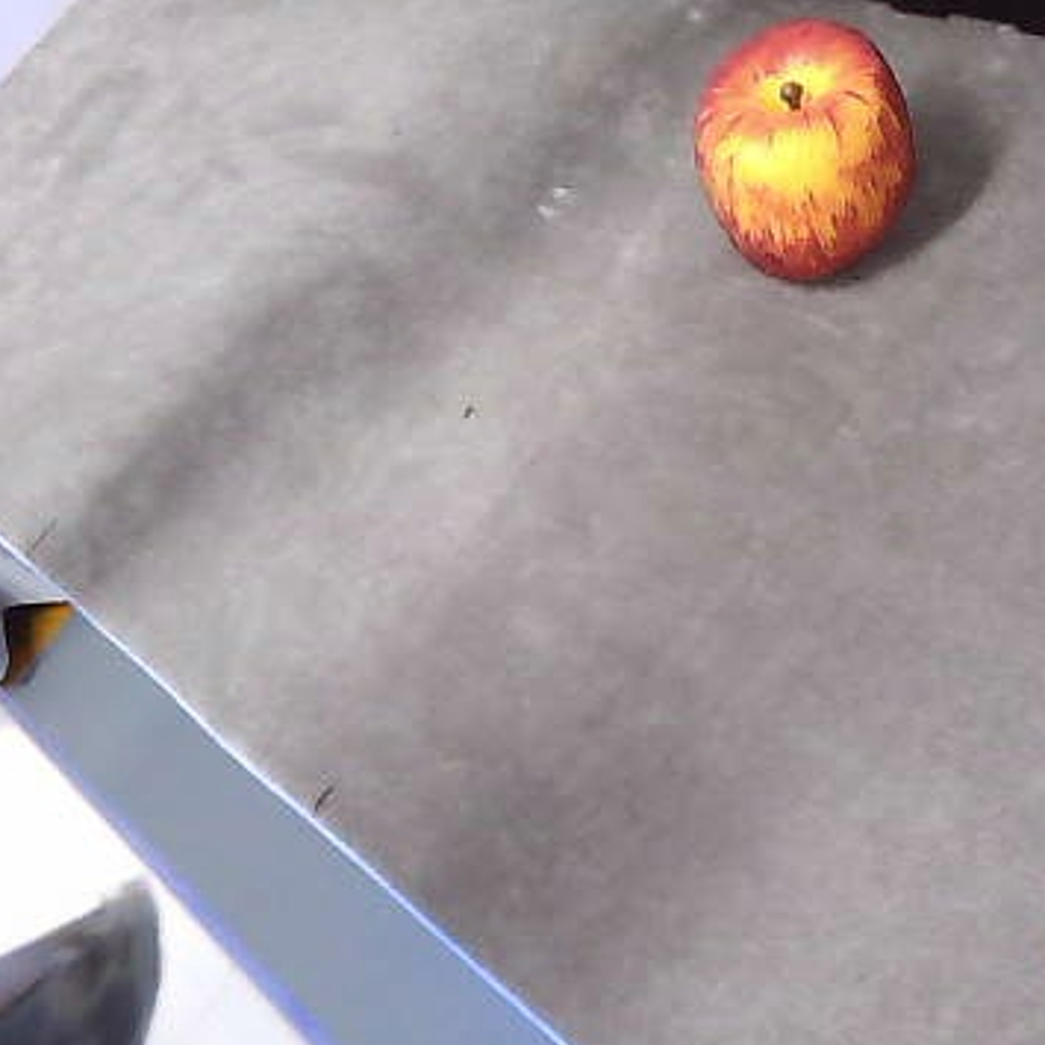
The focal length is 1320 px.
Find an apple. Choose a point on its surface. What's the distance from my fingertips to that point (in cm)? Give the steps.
Where the fingertips would meet: at (622, 928), depth ≈ 13.4 cm
Apple: at (805, 148), depth ≈ 40.7 cm
Ahead = object depth − fingertip depth = 40.7 − 13.4 = 27.3 cm
Right of the fingertips ≈ 5.6 cm
Down from the fingertips ≈ -18.6 cm
Distance = √(ahead² + right² + down²) = √(27.3² + 5.6² + (-18.6)²) = 33.5 cm
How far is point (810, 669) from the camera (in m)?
0.393
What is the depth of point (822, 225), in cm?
42.2
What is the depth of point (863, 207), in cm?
42.1
